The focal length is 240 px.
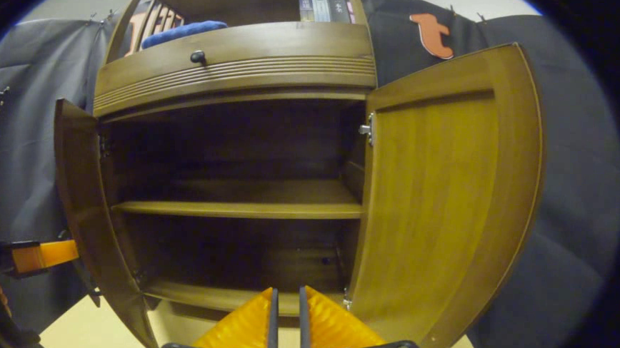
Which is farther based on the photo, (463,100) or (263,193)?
(263,193)

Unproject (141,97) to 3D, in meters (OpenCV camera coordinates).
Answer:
(-0.297, -0.171, 0.314)

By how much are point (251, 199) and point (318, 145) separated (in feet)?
1.096

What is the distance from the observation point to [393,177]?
279 millimetres

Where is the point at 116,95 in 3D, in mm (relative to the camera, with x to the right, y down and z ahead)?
(-373, -194, 309)

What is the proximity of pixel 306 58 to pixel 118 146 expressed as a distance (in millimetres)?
456

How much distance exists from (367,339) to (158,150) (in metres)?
0.708

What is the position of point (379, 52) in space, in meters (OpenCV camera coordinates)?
(0.293, -0.565, 0.784)

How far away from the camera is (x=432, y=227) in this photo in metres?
0.184

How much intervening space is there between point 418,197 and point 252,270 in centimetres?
55.2

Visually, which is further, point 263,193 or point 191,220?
point 191,220

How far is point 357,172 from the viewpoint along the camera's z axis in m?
0.475

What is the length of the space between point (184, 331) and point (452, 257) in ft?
1.990

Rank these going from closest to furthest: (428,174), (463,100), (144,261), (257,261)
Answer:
(463,100) → (428,174) → (144,261) → (257,261)

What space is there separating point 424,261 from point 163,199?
0.510 metres

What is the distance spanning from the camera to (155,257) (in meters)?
0.506

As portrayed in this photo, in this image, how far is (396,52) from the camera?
30.64 inches

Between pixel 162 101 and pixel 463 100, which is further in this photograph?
pixel 162 101

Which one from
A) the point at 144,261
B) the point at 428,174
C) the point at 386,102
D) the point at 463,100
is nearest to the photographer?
the point at 463,100

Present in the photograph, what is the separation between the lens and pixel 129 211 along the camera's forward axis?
1.223 ft

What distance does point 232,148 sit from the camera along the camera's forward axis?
0.699 meters

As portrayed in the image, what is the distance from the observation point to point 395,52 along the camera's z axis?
2.554 feet

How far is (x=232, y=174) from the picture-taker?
2.308ft
